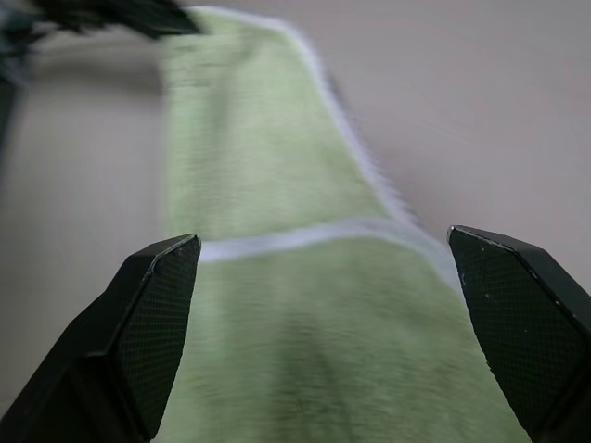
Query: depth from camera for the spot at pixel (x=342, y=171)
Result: 202 mm
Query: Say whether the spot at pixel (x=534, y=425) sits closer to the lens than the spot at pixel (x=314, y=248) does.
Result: Yes
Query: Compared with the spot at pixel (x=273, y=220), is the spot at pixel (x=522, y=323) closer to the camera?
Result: Yes
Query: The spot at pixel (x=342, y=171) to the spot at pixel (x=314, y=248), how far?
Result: 59 mm
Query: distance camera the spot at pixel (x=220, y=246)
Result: 166 mm
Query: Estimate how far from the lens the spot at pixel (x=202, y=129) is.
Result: 223 mm
